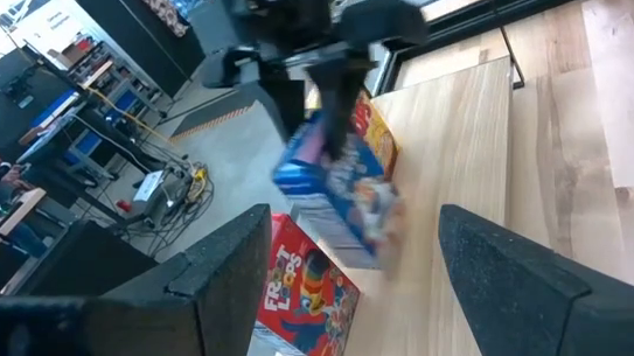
quick one: in the image, would the red box seen at (309, 297) go down or up to get to the blue box seen at (346, 201)?

up

is the claw on the right of the red box seen at (309, 297)?

yes

Is a 30 centimetres forward movement of the gripper going to overshoot the red box seen at (309, 297) with the fingertips?

yes

